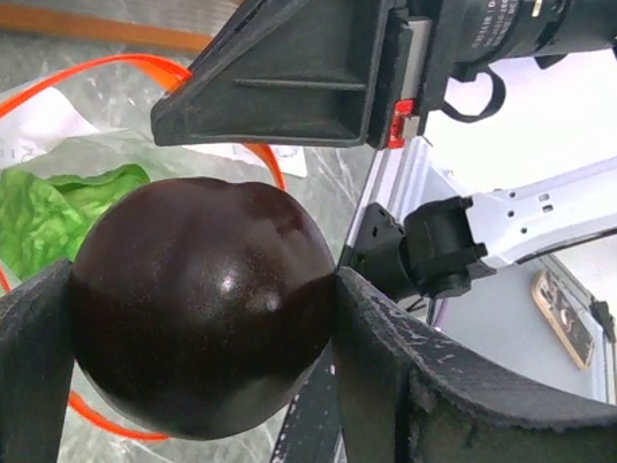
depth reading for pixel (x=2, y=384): 88 mm
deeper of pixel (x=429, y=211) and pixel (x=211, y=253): pixel (x=429, y=211)
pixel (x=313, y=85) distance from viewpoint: 214 mm
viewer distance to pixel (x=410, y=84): 213 mm
